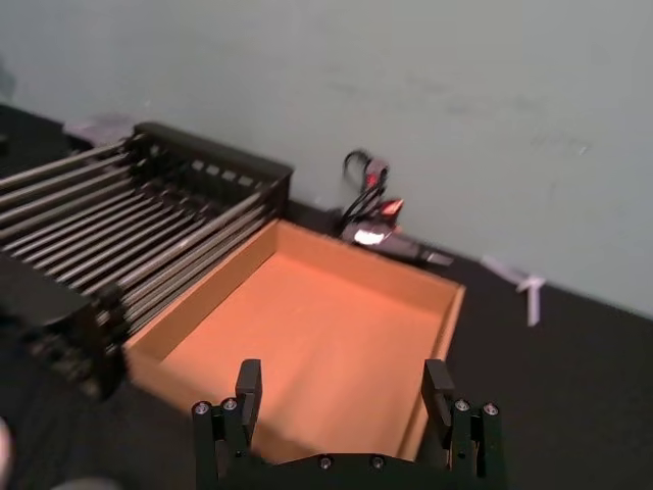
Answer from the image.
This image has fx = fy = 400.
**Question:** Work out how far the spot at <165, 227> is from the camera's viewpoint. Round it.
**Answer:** about 18 in

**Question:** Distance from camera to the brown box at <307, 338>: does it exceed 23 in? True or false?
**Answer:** false

